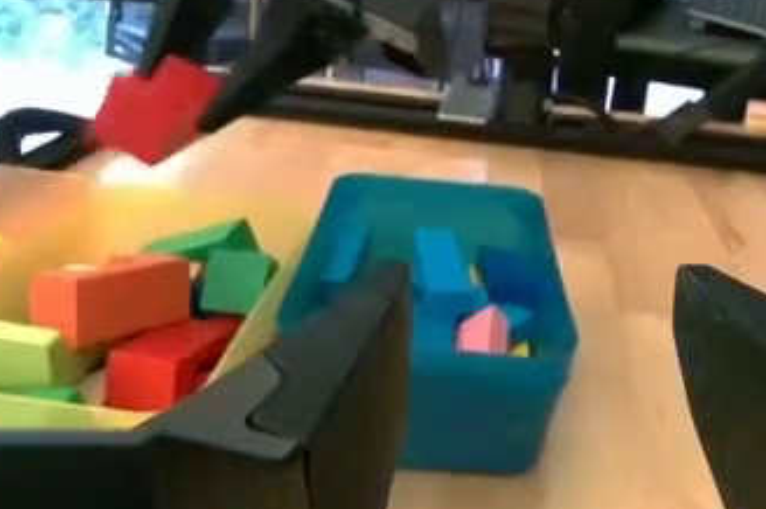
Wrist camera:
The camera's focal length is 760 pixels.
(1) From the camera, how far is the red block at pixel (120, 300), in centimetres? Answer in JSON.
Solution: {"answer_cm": 32.5}
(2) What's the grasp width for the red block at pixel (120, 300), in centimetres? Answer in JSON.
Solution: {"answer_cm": 3.2}
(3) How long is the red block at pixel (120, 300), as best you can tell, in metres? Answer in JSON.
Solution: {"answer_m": 0.068}
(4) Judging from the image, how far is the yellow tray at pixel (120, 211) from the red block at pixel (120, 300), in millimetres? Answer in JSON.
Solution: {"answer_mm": 111}
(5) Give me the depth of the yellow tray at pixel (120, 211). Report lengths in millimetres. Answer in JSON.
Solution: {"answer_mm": 422}
